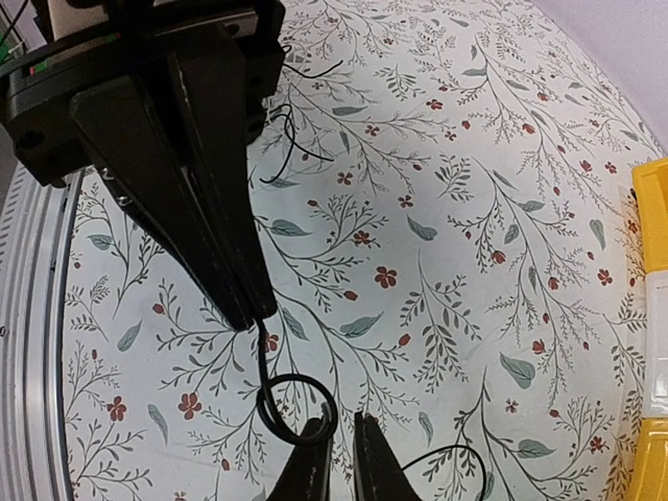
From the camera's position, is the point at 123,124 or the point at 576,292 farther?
the point at 576,292

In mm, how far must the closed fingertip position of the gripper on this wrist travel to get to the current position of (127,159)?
93

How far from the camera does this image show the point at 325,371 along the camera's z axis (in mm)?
229

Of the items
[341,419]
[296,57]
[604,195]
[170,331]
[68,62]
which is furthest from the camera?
[296,57]

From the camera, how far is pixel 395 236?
0.271m

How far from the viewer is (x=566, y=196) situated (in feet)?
0.943

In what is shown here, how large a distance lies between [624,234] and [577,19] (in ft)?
1.388

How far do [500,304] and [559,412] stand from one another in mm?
97

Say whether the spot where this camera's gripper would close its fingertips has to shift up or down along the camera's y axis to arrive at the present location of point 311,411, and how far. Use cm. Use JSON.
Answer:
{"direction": "down", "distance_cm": 5.5}

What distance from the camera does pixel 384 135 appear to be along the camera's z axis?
0.318m

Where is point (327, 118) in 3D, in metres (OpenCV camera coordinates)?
(-0.008, -0.125, 0.328)

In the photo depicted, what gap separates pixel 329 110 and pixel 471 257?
0.195m

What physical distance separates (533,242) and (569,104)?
0.223m

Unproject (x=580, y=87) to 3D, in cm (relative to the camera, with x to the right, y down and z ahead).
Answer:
(33.1, -21.7, 36.6)

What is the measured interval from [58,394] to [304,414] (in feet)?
0.679

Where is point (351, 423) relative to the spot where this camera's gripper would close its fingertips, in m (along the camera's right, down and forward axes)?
(0.009, 0.062, 0.120)

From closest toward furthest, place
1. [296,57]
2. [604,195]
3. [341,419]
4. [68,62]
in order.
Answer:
[68,62] → [341,419] → [604,195] → [296,57]

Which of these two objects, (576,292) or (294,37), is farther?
(294,37)

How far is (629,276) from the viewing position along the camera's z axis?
0.820ft

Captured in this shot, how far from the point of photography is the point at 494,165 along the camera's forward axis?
0.991ft

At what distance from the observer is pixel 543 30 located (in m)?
0.429

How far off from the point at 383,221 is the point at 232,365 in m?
0.157

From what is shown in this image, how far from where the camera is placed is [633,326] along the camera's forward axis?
230 mm

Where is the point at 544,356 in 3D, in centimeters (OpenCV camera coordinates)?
(15.6, 8.1, 22.6)

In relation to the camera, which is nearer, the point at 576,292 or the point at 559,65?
the point at 576,292

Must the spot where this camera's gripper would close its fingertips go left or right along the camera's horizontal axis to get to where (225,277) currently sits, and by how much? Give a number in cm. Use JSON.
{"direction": "left", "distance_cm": 3.1}

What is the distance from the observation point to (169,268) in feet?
0.862
